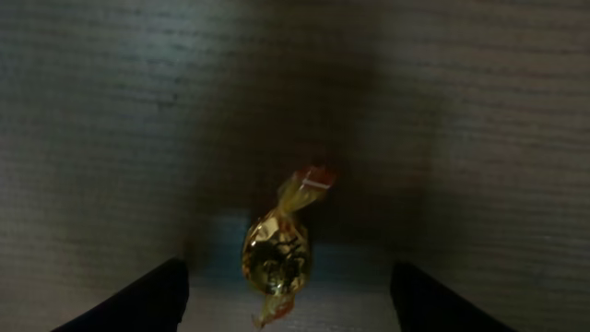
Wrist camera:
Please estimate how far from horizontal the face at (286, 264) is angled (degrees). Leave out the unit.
8
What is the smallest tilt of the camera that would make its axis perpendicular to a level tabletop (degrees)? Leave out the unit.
20
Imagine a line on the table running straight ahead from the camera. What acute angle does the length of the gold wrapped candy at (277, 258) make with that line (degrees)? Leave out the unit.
14
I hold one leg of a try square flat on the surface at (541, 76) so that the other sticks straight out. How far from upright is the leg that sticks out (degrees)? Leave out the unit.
0
